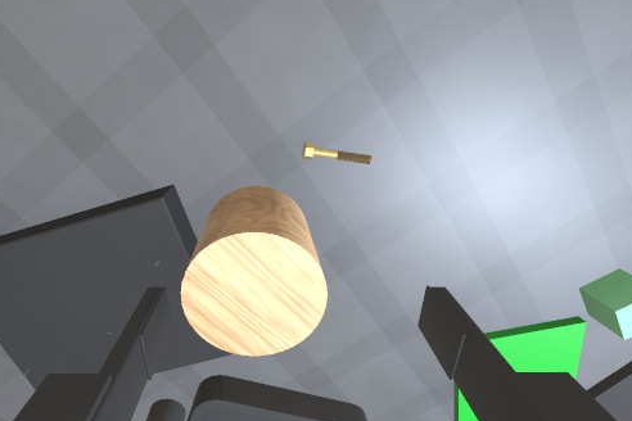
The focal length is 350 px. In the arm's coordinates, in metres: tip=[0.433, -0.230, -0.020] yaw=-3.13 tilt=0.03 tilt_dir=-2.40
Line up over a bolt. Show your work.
Bolt: at (333, 154)
Spot straight below the gripper: (288, 259)
Offset right in the image ≈ 0.018 m
Offset up in the image ≈ 0.053 m
Image right, in the arm's axes = (cos(yaw), sin(yaw)) = (cos(-3.13), sin(-3.13)) = (-1.000, -0.012)
Image up, in the arm's axes = (-sin(yaw), cos(yaw)) = (0.012, -1.000)
Move = offset right · image right + offset up · image up = 0.018 · (-1.000, -0.012) + 0.053 · (0.012, -1.000) = (-0.017, -0.053) m
Goal = tip + move = (0.433, -0.230) + (-0.017, -0.053) = (0.416, -0.283) m
Length of the move = √((-0.017)² + (-0.053)²) = 0.056 m
Lined up already (within 0.02 m)? 0.056 ≥ 0.02, so no
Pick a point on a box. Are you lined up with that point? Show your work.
Box: at (82, 284)
Spot straight below the gripper: (288, 259)
Offset right in the image ≈ -0.093 m
Offset up in the image ≈ 0.000 m
Image right, in the arm's axes = (cos(yaw), sin(yaw)) = (cos(-3.13), sin(-3.13)) = (-1.000, -0.012)
Image up, in the arm's axes = (-sin(yaw), cos(yaw)) = (0.012, -1.000)
Move = offset right · image right + offset up · image up = -0.093 · (-1.000, -0.012) + 0.000 · (0.012, -1.000) = (0.093, 0.001) m
Goal = tip + move = (0.433, -0.230) + (0.093, 0.001) = (0.526, -0.229) m
Length of the move = √(0.093² + 0.001²) = 0.093 m
Lined up (within 0.02 m)? 0.093 ≥ 0.02, so no
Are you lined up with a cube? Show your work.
Cube: at (624, 303)
Spot straight below the gripper: (288, 259)
Offset right in the image ≈ 0.161 m
Offset up in the image ≈ -0.017 m
Image right, in the arm's axes = (cos(yaw), sin(yaw)) = (cos(-3.13), sin(-3.13)) = (-1.000, -0.012)
Image up, in the arm's axes = (-sin(yaw), cos(yaw)) = (0.012, -1.000)
Move = offset right · image right + offset up · image up = 0.161 · (-1.000, -0.012) + (-0.017) · (0.012, -1.000) = (-0.161, 0.015) m
Goal = tip + move = (0.433, -0.230) + (-0.161, 0.015) = (0.272, -0.215) m
Length of the move = √((-0.161)² + 0.015²) = 0.162 m
Lined up (within 0.02 m)? 0.162 ≥ 0.02, so no
